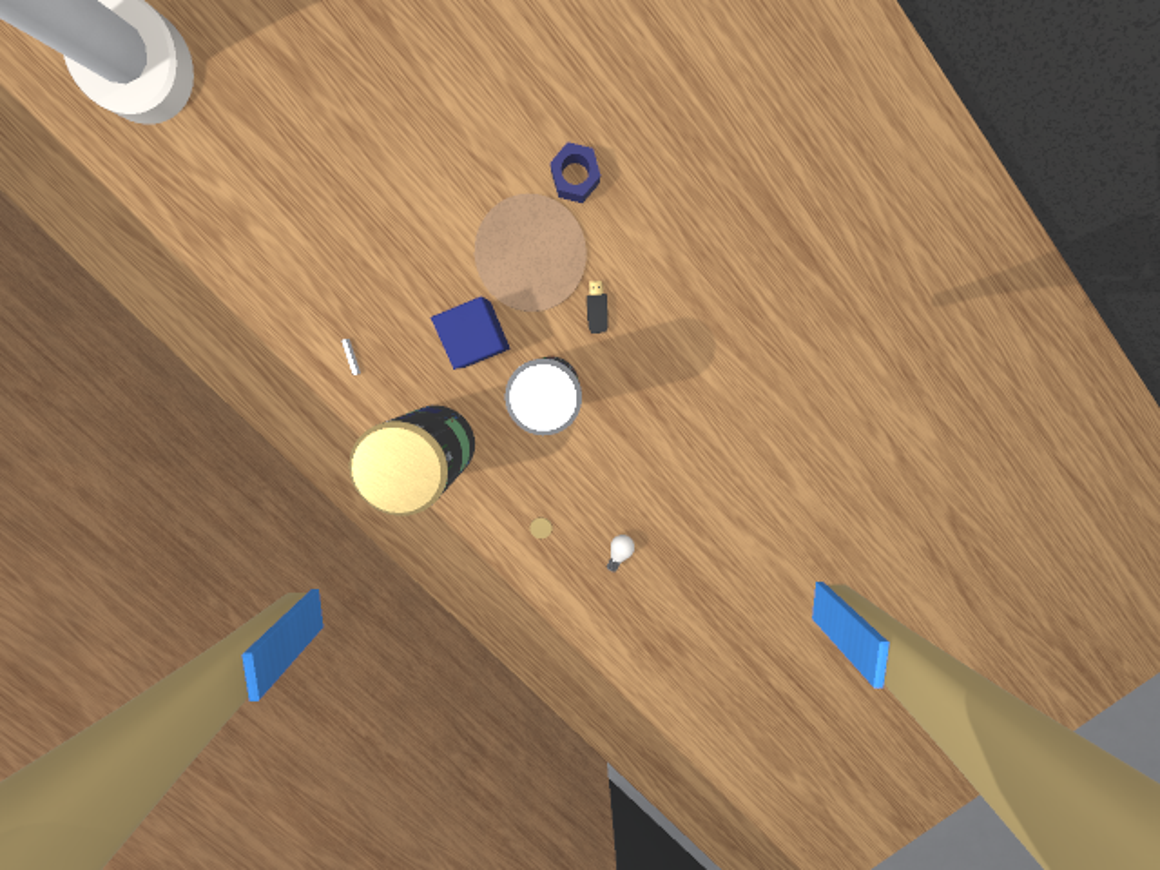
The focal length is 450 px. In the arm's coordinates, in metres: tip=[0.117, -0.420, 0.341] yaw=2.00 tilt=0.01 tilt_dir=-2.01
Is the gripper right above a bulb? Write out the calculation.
Bulb: pixel (620, 551)
Going straight down, the gripper lands at: (571, 407)
Offset right in the picture ≈ 0.047 m
Offset up in the picture ≈ -0.142 m
Picture right, in the arm's axes = (cos(yaw), sin(yaw)) = (cos(2.00), sin(2.00)) = (-0.416, 0.909)
Picture up, in the arm's axes = (-sin(yaw), cos(yaw)) = (-0.909, -0.416)
Move = offset right × picture right + offset up × picture up = 0.047 × (-0.416, 0.909) + (-0.142) × (-0.909, -0.416) = (0.110, 0.102) m
Target = tip + move = (0.117, -0.420) + (0.110, 0.102) = (0.227, -0.318) m
Distance to move = √(0.110² + 0.102²) = 0.150 m
Lined up (within 0.02 m)? 0.150 ≥ 0.02, so no
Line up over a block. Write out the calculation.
Block: pixel (470, 332)
Going straight down, the gripper lands at: (571, 407)
Offset right in the picture ≈ -0.084 m
Offset up in the picture ≈ 0.070 m
Picture right, in the arm's axes = (cos(yaw), sin(yaw)) = (cos(2.00), sin(2.00)) = (-0.416, 0.909)
Picture up, in the arm's axes = (-sin(yaw), cos(yaw)) = (-0.909, -0.416)
Move = offset right × picture right + offset up × picture up = -0.084 × (-0.416, 0.909) + 0.070 × (-0.909, -0.416) = (-0.029, -0.105) m
Target = tip + move = (0.117, -0.420) + (-0.029, -0.105) = (0.088, -0.525) m
Distance to move = √((-0.029)² + (-0.105)²) = 0.109 m
Lined up already (within 0.02 m)? 0.109 ≥ 0.02, so no
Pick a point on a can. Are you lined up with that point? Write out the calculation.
Can: pixel (544, 396)
Going straight down, the gripper lands at: (571, 407)
Offset right in the picture ≈ -0.018 m
Offset up in the picture ≈ 0.025 m
Picture right, in the arm's axes = (cos(yaw), sin(yaw)) = (cos(2.00), sin(2.00)) = (-0.416, 0.909)
Picture up, in the arm's axes = (-sin(yaw), cos(yaw)) = (-0.909, -0.416)
Move = offset right × picture right + offset up × picture up = -0.018 × (-0.416, 0.909) + 0.025 × (-0.909, -0.416) = (-0.015, -0.027) m
Target = tip + move = (0.117, -0.420) + (-0.015, -0.027) = (0.102, -0.447) m
Distance to move = √((-0.015)² + (-0.027)²) = 0.031 m
Lined up (within 0.02 m)? 0.031 ≥ 0.02, so no
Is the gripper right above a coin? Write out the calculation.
Coin: pixel (541, 528)
Going straight down, the gripper lands at: (571, 407)
Offset right in the picture ≈ -0.032 m
Offset up in the picture ≈ -0.124 m
Picture right, in the arm's axes = (cos(yaw), sin(yaw)) = (cos(2.00), sin(2.00)) = (-0.416, 0.909)
Picture up, in the arm's axes = (-sin(yaw), cos(yaw)) = (-0.909, -0.416)
Move = offset right × picture right + offset up × picture up = -0.032 × (-0.416, 0.909) + (-0.124) × (-0.909, -0.416) = (0.126, 0.022) m
Target = tip + move = (0.117, -0.420) + (0.126, 0.022) = (0.243, -0.398) m
Distance to move = √(0.126² + 0.022²) = 0.128 m
Lined up (within 0.02 m)? 0.128 ≥ 0.02, so no
